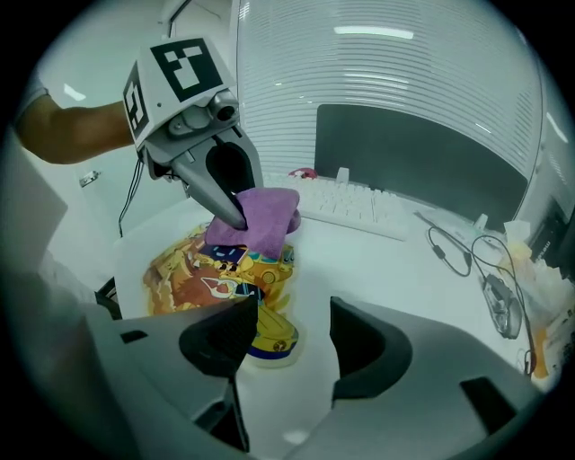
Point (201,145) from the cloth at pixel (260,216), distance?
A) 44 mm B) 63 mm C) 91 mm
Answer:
C
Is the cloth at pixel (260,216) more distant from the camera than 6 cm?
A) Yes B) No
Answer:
A
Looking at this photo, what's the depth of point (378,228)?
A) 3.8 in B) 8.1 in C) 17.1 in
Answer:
B
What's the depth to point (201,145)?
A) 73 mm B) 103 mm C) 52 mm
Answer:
B
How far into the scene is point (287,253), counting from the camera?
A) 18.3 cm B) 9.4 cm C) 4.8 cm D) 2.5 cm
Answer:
A
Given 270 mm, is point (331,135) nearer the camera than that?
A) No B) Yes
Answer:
A
